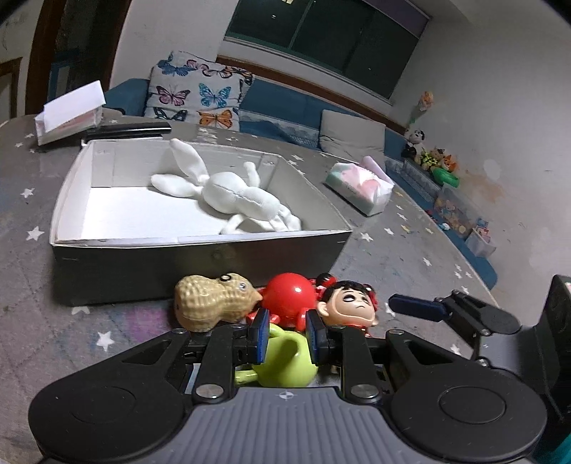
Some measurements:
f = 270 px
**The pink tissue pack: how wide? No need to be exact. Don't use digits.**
thirteen centimetres

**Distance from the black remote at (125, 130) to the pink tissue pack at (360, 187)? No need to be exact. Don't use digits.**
forty-six centimetres

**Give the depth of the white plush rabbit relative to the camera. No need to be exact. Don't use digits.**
thirty-one centimetres

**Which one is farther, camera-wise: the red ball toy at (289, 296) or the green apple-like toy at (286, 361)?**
the red ball toy

